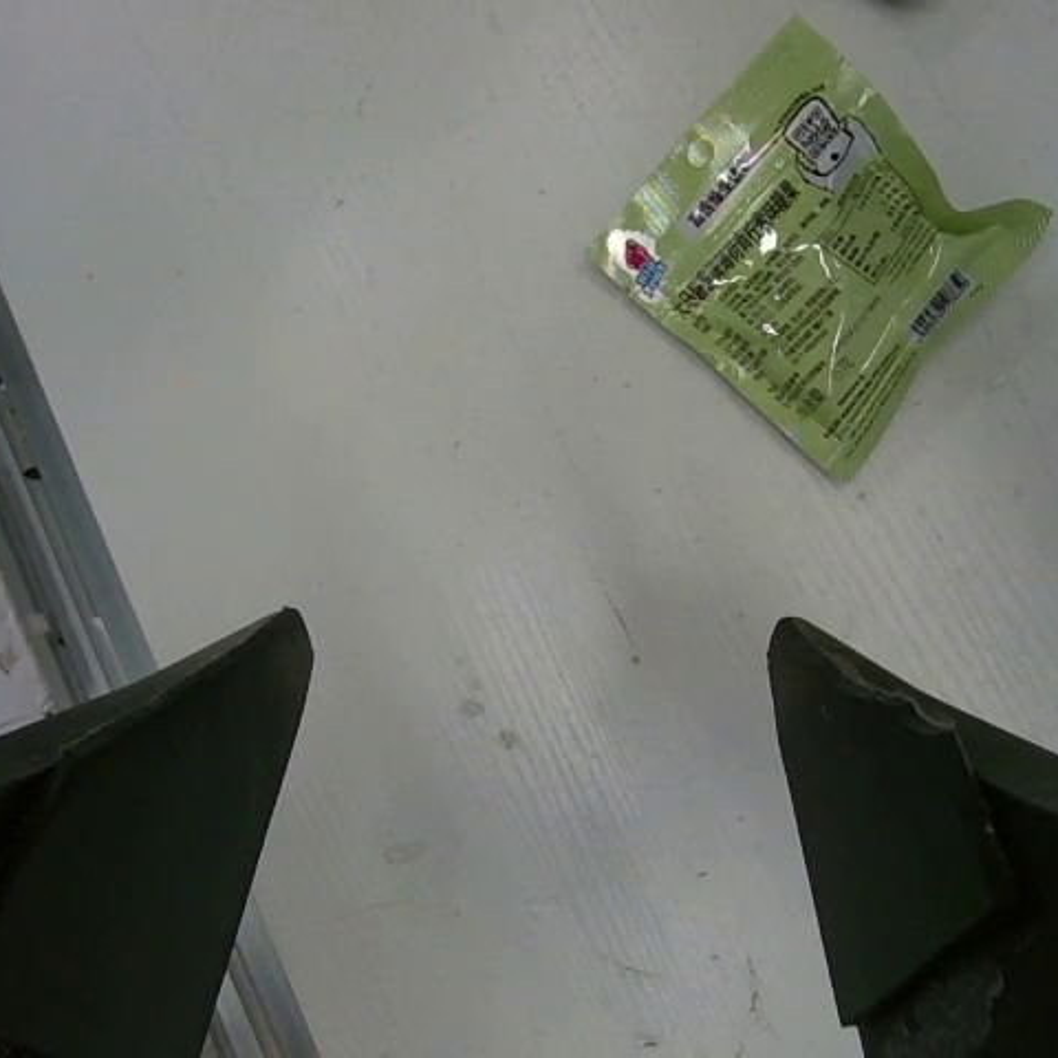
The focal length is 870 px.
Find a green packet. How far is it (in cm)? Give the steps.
Location: (796, 243)
Opposite edges: (683, 140), (937, 341)
Size in pixels = sqrt((937 - 683)**2 + (341 - 140)**2) = 324 px
Actual size ~ 9.5 cm
Depth = focal length * actual size / size in pixels = 870 * 9.5 / 324 = 25.5 cm
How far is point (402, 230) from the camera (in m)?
0.29
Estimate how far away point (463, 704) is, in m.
0.28
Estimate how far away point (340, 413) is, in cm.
29.2
